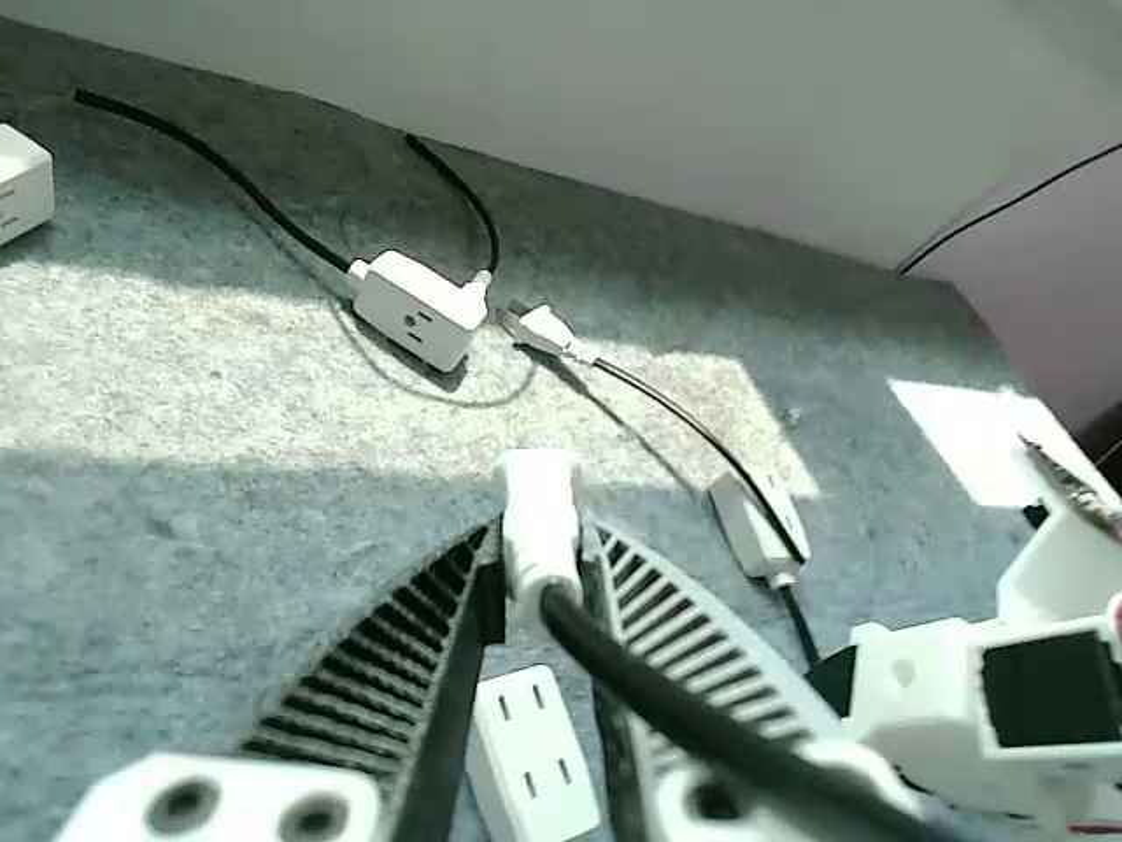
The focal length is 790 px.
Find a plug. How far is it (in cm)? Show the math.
Position in the image: (539, 504)
Endpoints: (504, 539), (579, 537)
Size in pixels = sqrt((579 - 504)^2 + (539 - 537)^2) = 75 px
Real size: about 1.2 cm
Depth = focal length * real size / size in pixels = 790 * 1.2 / 75 = 12.6 cm
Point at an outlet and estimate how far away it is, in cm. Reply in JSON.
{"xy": [419, 307], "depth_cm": 32.1}
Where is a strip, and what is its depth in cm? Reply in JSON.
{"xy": [530, 746], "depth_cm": 22.7}
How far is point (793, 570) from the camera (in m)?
0.347
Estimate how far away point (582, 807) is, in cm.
22.5
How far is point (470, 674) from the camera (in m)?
0.109
